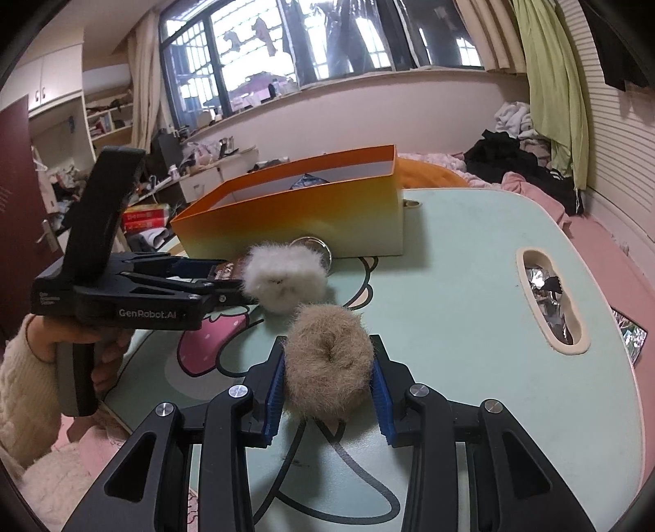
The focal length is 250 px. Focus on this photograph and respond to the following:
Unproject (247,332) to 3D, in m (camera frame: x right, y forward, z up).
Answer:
(-0.056, 0.169, -0.038)

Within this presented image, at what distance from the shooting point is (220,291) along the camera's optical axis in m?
0.18

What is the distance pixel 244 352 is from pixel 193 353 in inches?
1.84

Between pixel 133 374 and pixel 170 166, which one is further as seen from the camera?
pixel 170 166

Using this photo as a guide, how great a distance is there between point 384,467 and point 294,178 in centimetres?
30.5

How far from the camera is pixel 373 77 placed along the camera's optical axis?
3.455ft

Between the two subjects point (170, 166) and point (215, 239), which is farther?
point (170, 166)

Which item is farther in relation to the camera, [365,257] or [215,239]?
[215,239]

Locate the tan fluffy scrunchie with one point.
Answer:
[327, 368]

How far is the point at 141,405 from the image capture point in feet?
0.42

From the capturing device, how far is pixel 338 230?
0.19 meters

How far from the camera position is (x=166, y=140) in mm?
1505

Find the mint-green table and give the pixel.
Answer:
(483, 262)

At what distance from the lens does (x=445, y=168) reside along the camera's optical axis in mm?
319

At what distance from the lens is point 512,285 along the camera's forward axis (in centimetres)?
13.8

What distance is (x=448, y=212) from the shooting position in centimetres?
23.5

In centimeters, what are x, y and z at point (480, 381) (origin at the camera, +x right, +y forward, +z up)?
(7.5, 10.0, -5.0)

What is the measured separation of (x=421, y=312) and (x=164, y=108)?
250.5 cm

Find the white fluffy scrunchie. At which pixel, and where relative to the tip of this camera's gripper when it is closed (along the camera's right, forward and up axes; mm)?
[284, 276], offset (-28, 27, 38)
